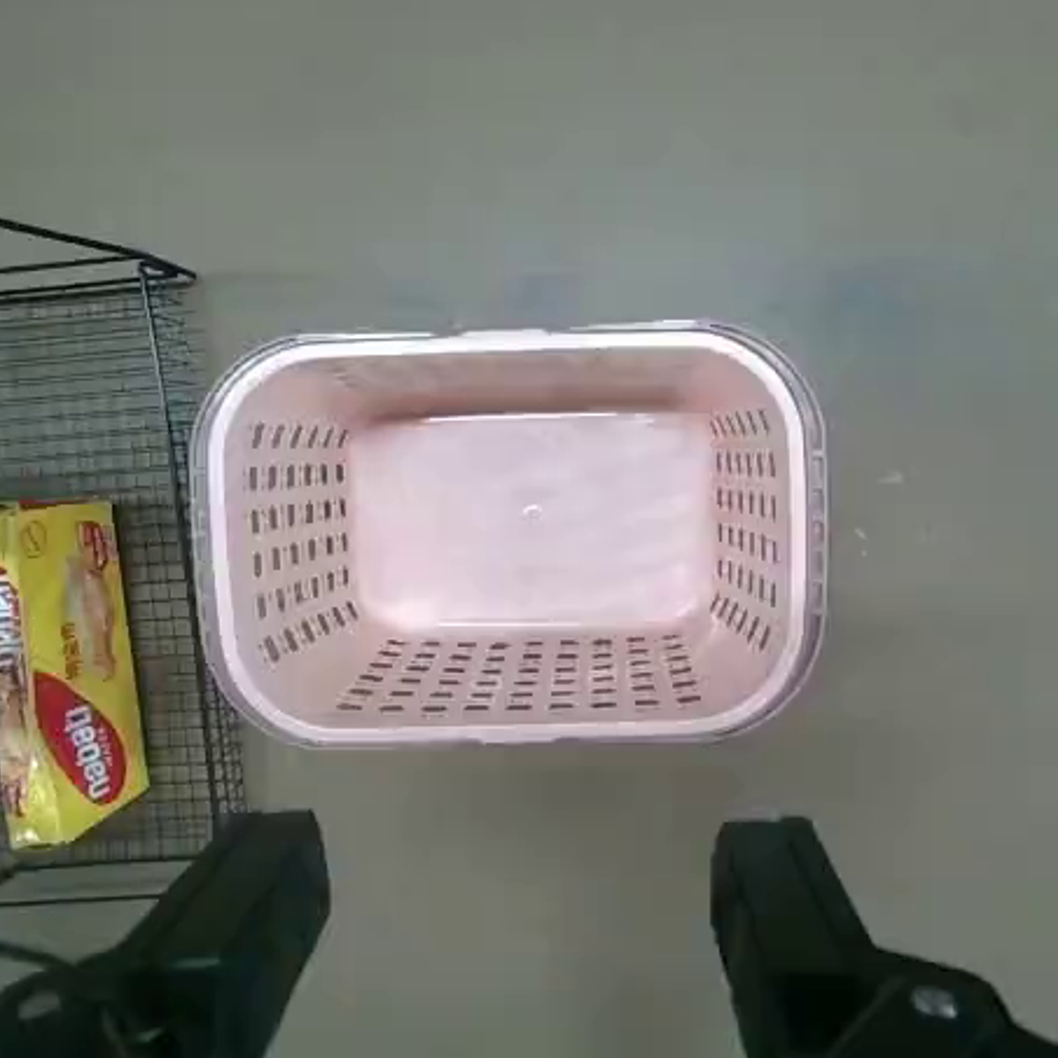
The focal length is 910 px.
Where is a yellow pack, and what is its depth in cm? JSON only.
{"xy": [43, 559], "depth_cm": 52.7}
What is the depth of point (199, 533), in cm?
42.6
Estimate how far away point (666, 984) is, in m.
0.63
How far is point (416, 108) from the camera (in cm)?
57.2
